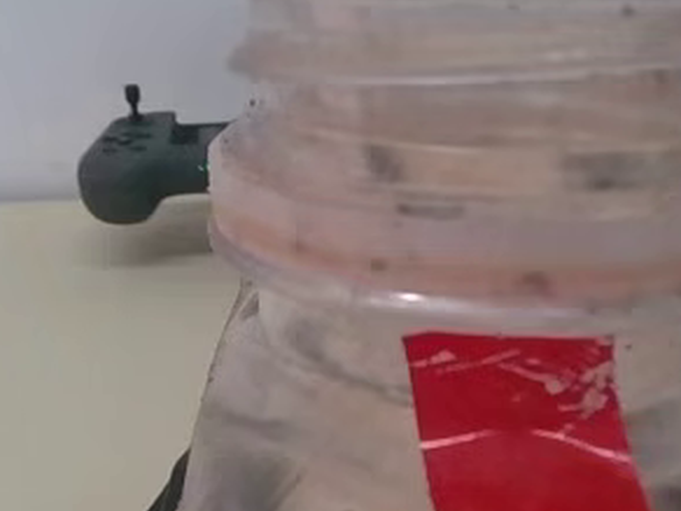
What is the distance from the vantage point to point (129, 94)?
48.0 centimetres

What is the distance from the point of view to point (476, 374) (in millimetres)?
65

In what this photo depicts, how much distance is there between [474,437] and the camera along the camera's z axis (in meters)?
0.063

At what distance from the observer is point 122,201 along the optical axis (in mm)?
437

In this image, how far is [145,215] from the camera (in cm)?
44.7
